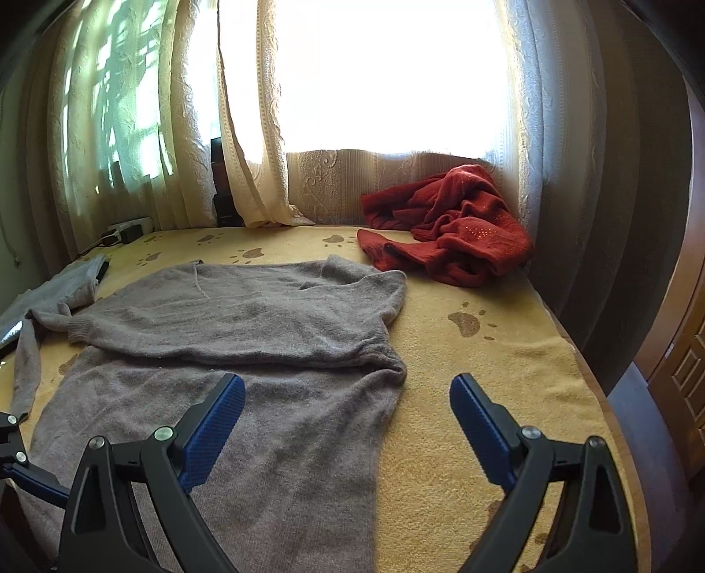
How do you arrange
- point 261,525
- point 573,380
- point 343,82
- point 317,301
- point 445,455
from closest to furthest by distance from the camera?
point 261,525 → point 445,455 → point 573,380 → point 317,301 → point 343,82

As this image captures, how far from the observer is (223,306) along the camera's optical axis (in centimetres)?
29.6

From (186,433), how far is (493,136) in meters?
0.628

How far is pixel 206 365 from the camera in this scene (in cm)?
21.8

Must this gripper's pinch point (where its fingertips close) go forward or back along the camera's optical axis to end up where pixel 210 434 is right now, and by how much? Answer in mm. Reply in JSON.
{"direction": "back", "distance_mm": 54}

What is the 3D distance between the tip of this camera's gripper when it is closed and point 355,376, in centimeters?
8.8

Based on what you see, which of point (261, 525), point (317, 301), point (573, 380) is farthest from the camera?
point (317, 301)

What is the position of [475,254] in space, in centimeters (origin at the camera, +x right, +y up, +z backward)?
(16.0, 5.6, -30.7)

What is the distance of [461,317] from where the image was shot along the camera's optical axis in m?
0.286

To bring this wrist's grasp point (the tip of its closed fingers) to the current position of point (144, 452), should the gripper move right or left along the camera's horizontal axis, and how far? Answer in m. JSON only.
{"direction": "left", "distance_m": 0.062}

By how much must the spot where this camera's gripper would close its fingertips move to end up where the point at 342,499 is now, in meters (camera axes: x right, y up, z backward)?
(-0.004, -0.082, 0.000)

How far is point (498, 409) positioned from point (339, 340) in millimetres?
171

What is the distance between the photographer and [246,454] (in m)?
0.153

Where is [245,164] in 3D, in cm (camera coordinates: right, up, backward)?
(-18.8, 25.0, -43.0)

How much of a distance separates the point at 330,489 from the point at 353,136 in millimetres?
572

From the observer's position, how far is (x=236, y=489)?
0.422 feet

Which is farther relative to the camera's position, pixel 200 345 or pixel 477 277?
pixel 477 277

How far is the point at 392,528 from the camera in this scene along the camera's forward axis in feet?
0.374

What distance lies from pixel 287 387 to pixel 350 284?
0.530 ft

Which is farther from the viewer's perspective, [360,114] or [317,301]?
[360,114]

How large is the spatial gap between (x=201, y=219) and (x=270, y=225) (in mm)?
207

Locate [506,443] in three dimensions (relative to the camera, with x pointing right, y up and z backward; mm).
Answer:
(47, -42, -62)

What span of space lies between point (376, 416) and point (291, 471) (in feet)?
0.226

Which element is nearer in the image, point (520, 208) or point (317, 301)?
point (317, 301)

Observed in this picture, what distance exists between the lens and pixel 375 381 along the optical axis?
19.9cm

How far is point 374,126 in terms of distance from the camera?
466 mm

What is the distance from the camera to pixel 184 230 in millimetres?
609
